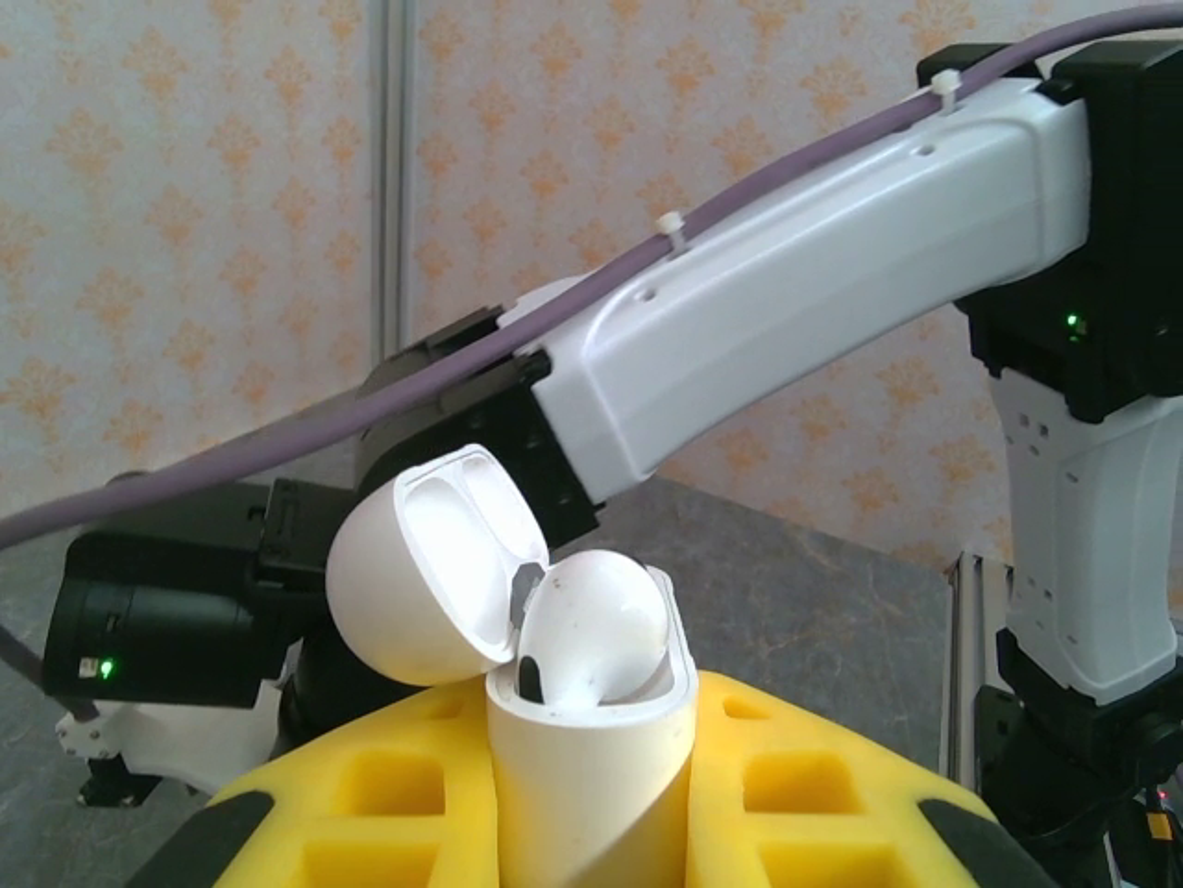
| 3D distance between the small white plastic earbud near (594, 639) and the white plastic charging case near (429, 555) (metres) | 0.017 |
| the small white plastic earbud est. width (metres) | 0.014 |
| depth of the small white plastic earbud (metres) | 0.069 |
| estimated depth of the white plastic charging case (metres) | 0.069 |
